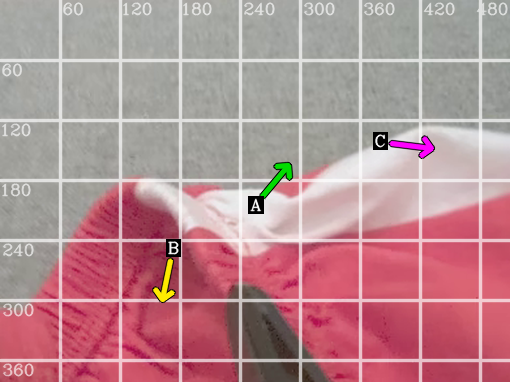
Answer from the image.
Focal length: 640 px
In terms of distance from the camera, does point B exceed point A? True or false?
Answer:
false
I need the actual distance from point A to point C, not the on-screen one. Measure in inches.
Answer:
1.4 inches or so.
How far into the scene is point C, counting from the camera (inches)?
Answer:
Close to 7.1 inches.
